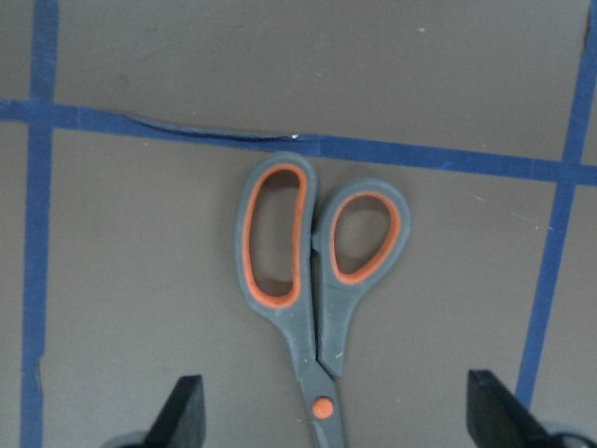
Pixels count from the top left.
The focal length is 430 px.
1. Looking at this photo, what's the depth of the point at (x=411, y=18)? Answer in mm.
188 mm
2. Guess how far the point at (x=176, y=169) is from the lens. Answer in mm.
189 mm
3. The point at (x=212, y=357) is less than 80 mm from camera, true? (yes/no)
no
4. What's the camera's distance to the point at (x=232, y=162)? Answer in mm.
191 mm
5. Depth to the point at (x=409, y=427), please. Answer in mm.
218 mm
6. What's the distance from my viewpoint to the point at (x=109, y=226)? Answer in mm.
190 mm
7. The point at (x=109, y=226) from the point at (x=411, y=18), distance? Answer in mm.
160 mm
